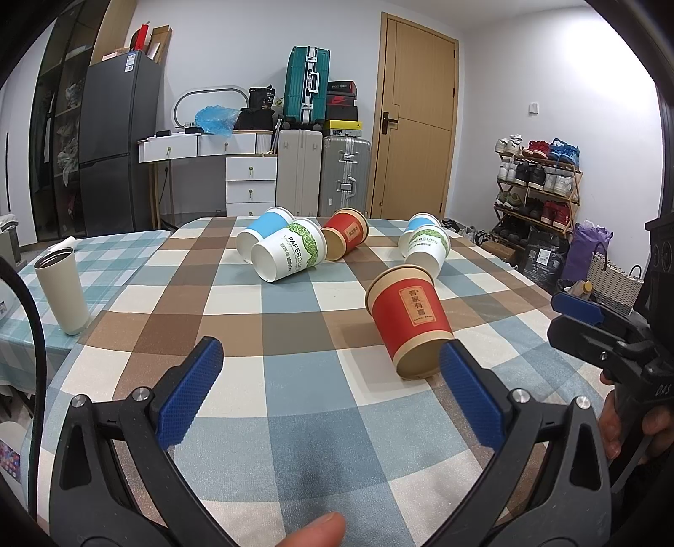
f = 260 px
Check whether the width of the red cup at pixel column 410, row 322 is under 1 inch.
A) No
B) Yes
A) No
Which is nearer to us in this shot, the white-green cup at pixel column 426, row 248 or the checked tablecloth at pixel column 294, row 399?
A) the white-green cup
B) the checked tablecloth
B) the checked tablecloth
